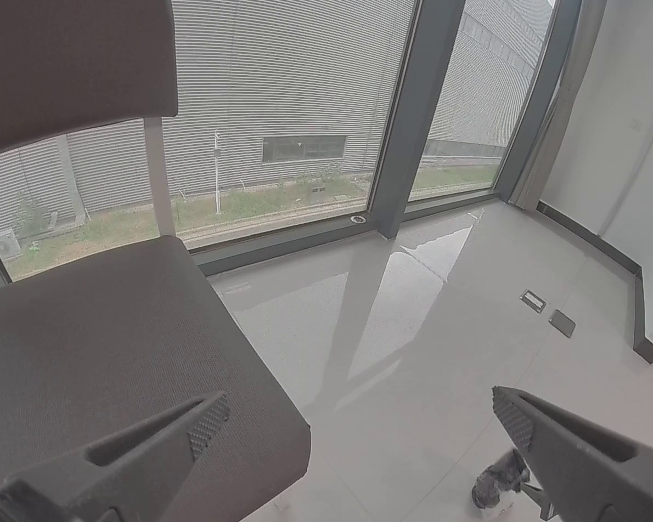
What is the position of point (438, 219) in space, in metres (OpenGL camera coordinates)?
(0.656, 0.248, -1.584)

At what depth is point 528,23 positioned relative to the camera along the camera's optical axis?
3.817 feet

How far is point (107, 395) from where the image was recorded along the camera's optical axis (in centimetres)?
19.5

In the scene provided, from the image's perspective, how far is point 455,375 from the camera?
0.764 metres

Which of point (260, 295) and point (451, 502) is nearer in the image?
point (451, 502)

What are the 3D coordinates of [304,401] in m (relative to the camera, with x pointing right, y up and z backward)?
(-0.059, -0.347, -0.664)

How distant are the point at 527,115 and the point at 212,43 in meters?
2.224

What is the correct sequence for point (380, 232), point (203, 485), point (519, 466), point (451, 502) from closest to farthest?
point (203, 485) < point (519, 466) < point (451, 502) < point (380, 232)

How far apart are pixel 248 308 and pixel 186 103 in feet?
2.041

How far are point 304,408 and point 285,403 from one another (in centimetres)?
48.4

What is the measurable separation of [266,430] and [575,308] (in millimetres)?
1562

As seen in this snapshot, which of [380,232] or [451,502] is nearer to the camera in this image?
[451,502]

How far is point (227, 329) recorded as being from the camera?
11.07 inches

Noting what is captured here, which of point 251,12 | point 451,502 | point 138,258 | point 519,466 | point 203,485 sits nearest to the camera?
point 203,485

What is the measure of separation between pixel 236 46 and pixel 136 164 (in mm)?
424

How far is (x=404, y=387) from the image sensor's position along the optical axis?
723mm

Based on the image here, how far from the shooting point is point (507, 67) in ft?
4.295

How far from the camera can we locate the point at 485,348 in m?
0.859

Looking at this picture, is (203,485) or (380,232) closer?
(203,485)

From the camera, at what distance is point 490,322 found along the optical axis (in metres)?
0.961

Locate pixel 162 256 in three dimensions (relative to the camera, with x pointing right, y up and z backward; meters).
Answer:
(-0.217, 0.005, -0.350)

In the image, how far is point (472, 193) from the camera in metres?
1.888

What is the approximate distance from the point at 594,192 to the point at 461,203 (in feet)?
4.186
